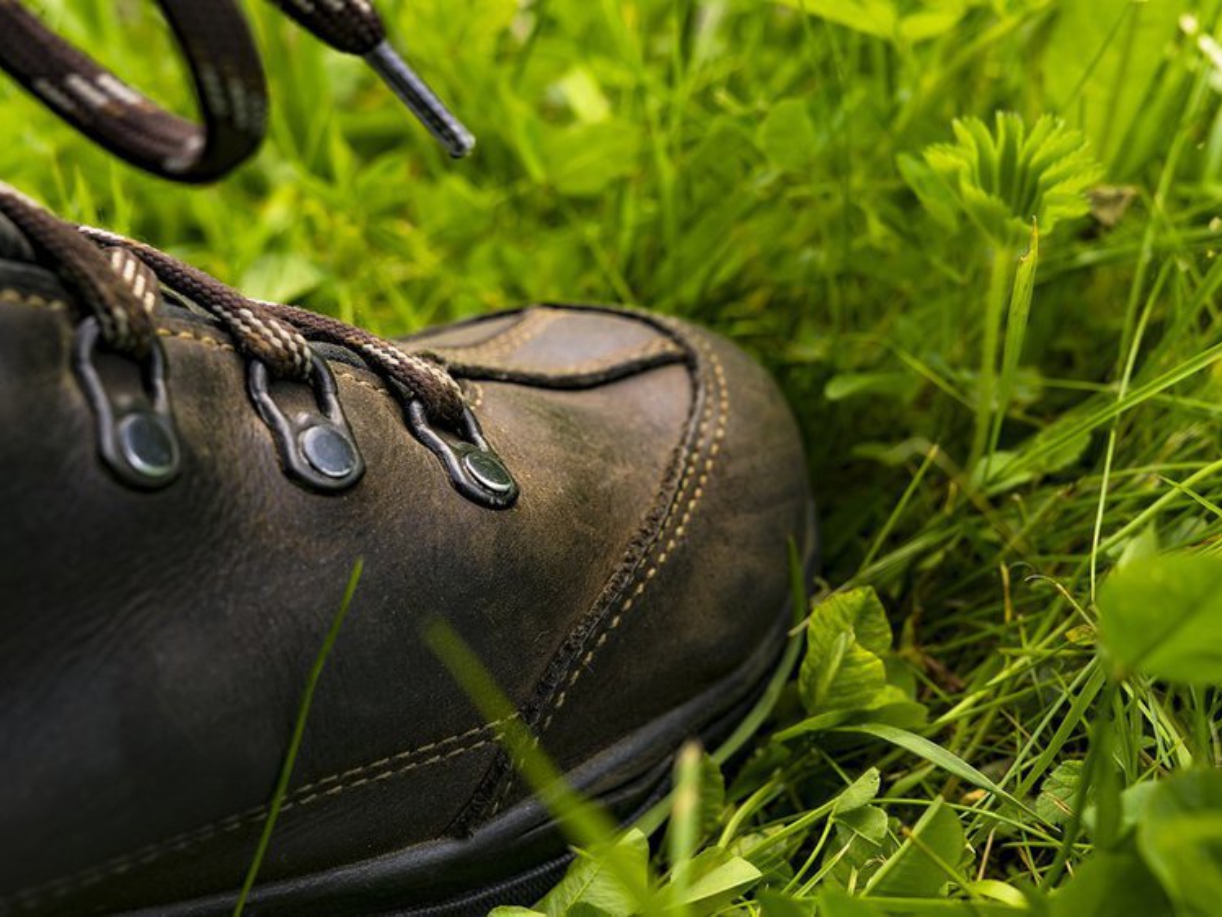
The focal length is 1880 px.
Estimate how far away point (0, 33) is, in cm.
30.7
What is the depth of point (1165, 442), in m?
0.402
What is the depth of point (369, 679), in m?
0.299
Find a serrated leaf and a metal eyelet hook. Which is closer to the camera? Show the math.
Serrated leaf: pixel (1015, 175), depth ≈ 36.1 cm
Metal eyelet hook: pixel (131, 415), depth ≈ 27.1 cm
Compare the depths: 27.1 < 36.1
Closer to the camera: metal eyelet hook
